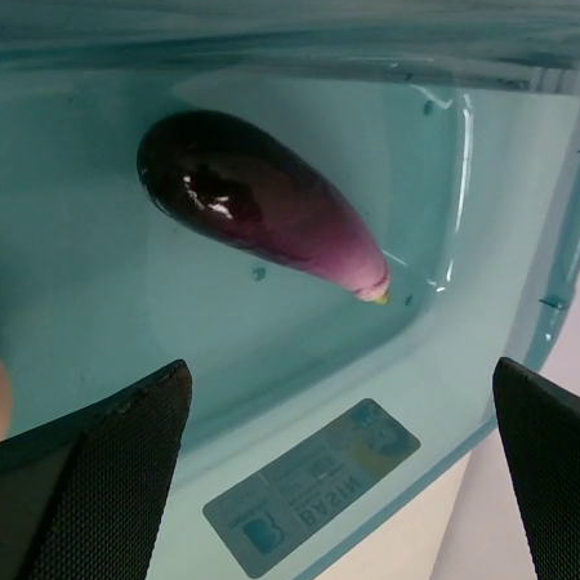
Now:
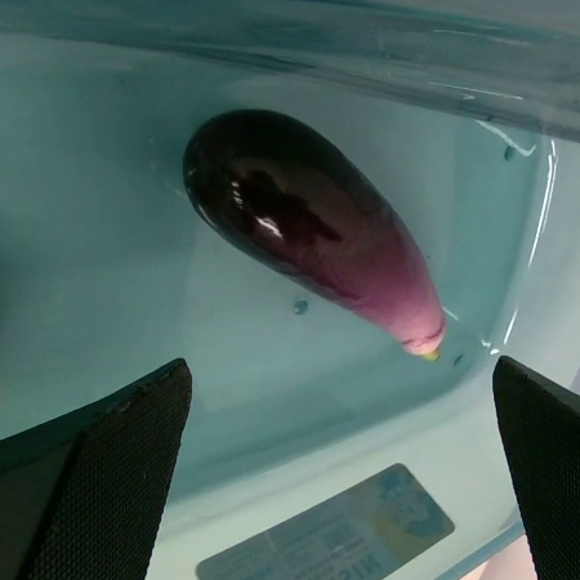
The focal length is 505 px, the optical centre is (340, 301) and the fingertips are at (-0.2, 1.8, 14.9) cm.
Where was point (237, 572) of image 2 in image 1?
[239, 507]
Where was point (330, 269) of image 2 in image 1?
[279, 239]
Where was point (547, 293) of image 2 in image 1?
[481, 229]
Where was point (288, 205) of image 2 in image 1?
[232, 190]
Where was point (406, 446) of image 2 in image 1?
[372, 382]
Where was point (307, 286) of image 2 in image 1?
[261, 256]
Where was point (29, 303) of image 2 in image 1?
[21, 304]
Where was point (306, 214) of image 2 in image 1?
[249, 196]
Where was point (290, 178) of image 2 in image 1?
[231, 167]
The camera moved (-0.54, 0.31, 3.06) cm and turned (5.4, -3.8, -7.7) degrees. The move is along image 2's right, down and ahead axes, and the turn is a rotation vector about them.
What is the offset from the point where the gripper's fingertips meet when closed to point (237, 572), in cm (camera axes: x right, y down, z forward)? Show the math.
Same point in image 1: (239, 507)
Lens distortion: too large to triangulate
Depth ≈ 22.4 cm
Right of the camera ≈ -4.6 cm
Down from the camera ≈ 12.3 cm
From the fingertips = (right, down, depth) - fingertips = (-4.6, 12.3, 22.4) - (-0.2, 1.8, 14.9) = (-4.4, 10.5, 7.5) cm
Is that point where the fingertips would close? no
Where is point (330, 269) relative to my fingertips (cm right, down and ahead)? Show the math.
Same point in image 1: (279, 239)
Lens distortion: small
Without the rotation = (279, 239) rotated by (-5.4, 3.8, 7.7) degrees = (319, 282)
Shift in y = 282 - 269 = 13 px
Pixels from centre = 282 - 301 = -19 px
Depth = (focal length · move down - pixels from centre · move ahead) / shift = (505 · 0.31 - (-19) · 3.06) / 13 = (156.55 - (-58.14)) / 13 = 214.69 / 13 = 16.5 cm
Right of the camera = (x - centre x) · depth / focal length = (330 - 340) · 16.5 / 505 = -0.3 cm
Down from the camera = (y - centre y) · depth / focal length = (269 - 301) · 16.5 / 505 = -1.0 cm
From the fingertips = (right, down, depth) - fingertips = (-0.3, -1.0, 16.5) - (-0.2, 1.8, 14.9) = (-0.1, -2.8, 1.6) cm
Is that point where the fingertips would close? no
